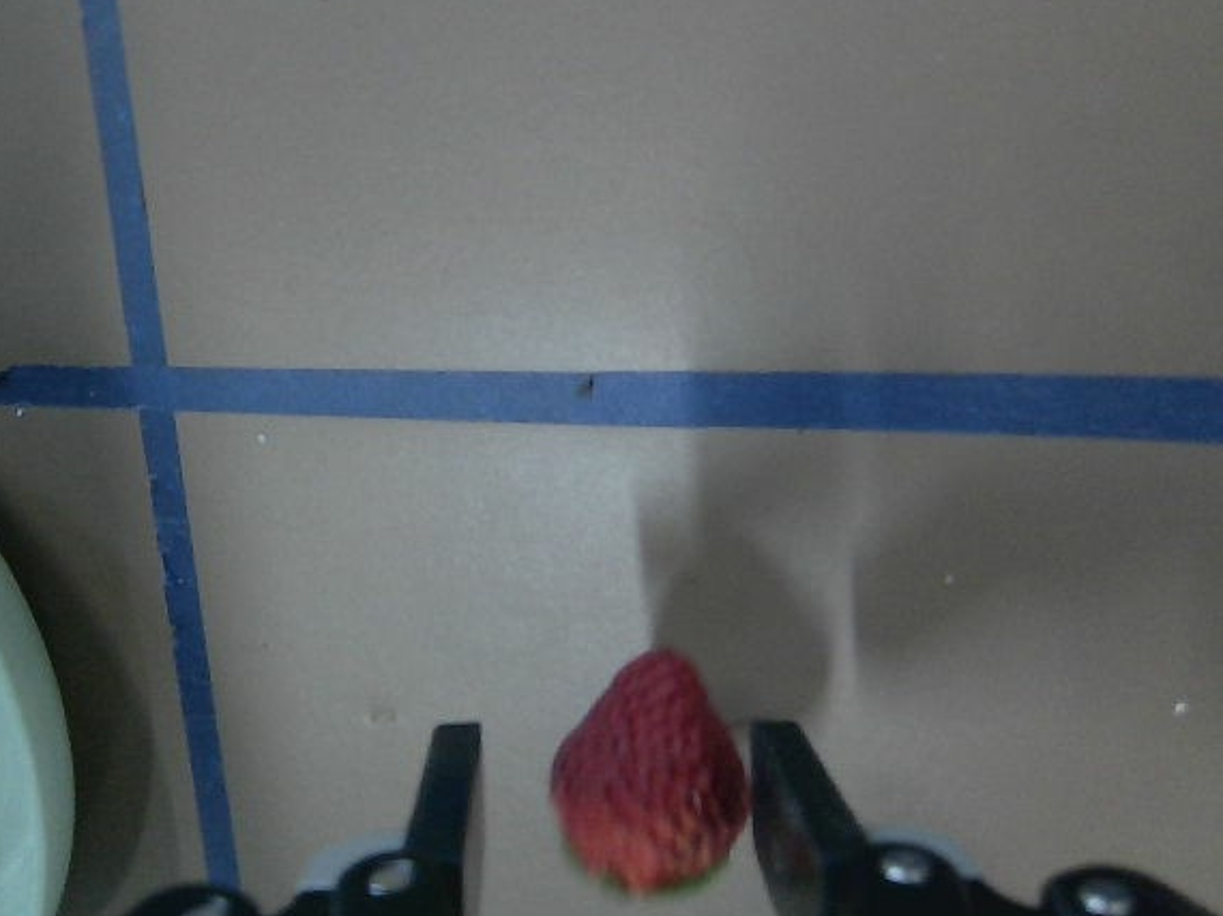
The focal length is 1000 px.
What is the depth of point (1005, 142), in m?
0.151
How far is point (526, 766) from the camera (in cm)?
20.7
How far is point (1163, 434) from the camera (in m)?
0.152
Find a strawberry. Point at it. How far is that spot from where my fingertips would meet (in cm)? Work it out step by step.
Where the fingertips would meet: pixel (615, 782), depth ≈ 16.0 cm
Strawberry: pixel (649, 775), depth ≈ 15.4 cm
Forward = object depth - fingertip depth = 15.4 - 16.0 = -0.6 cm
Right of the fingertips ≈ 0.5 cm
Down from the fingertips ≈ -0.3 cm
Total distance = √(forward² + right² + down²) = √((-0.6)² + 0.5² + (-0.3)²) = 0.8 cm
